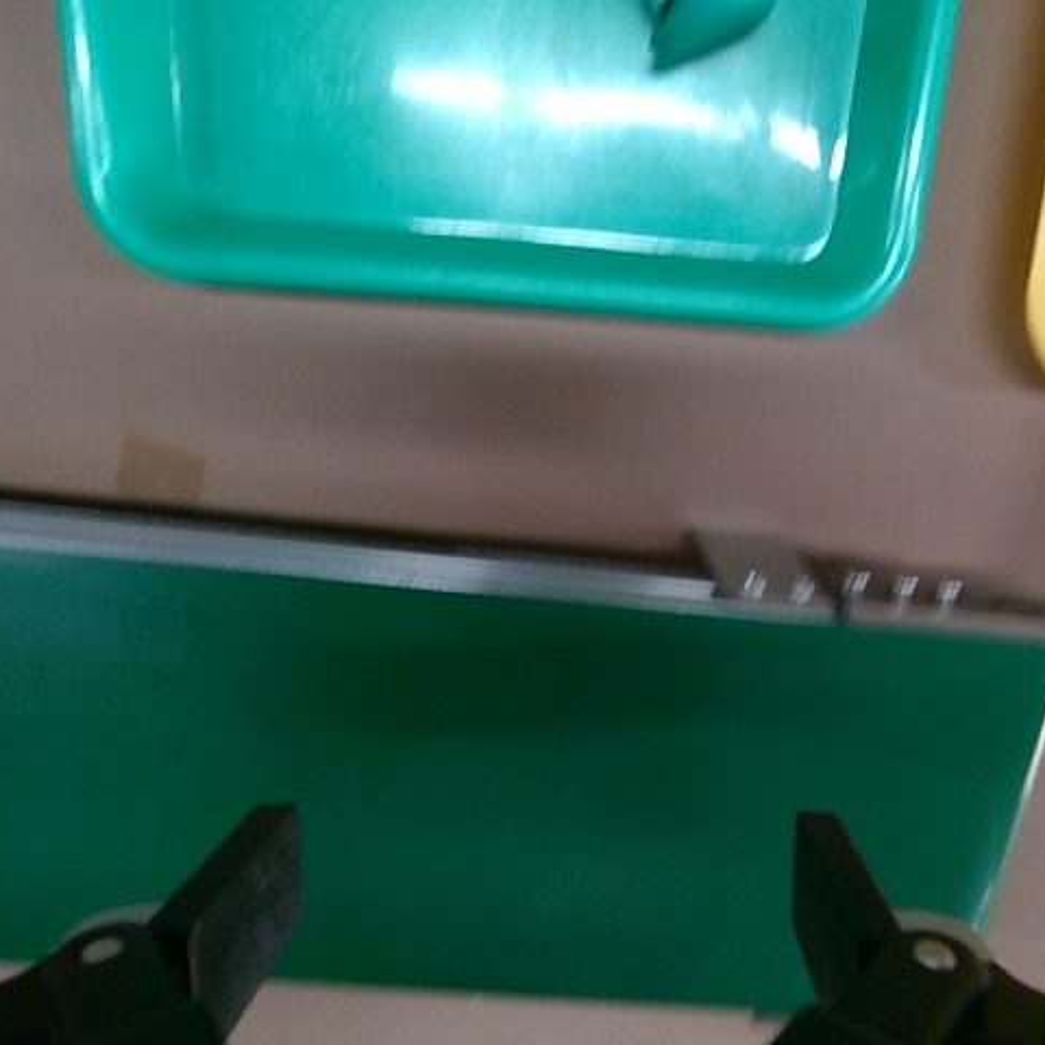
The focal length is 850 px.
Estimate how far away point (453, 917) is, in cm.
27.1
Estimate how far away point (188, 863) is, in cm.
26.2
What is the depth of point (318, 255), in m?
0.258
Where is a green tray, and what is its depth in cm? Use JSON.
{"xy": [458, 151], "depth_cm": 26.6}
